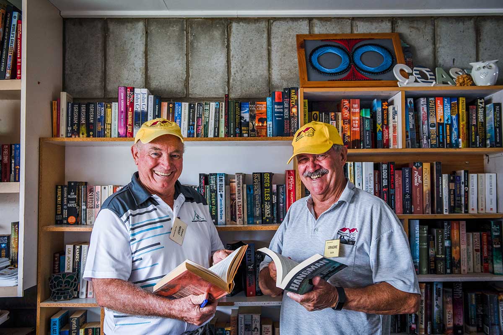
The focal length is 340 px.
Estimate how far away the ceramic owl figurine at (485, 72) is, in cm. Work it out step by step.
Endpoints: (470, 73), (498, 73)
True size ≈ 18.1 cm
Size in the image = 498 - 470 = 28 px
Distance from the camera = focal length × true size / size in the image = 340 × 18.1 / 28 = 219.8 cm
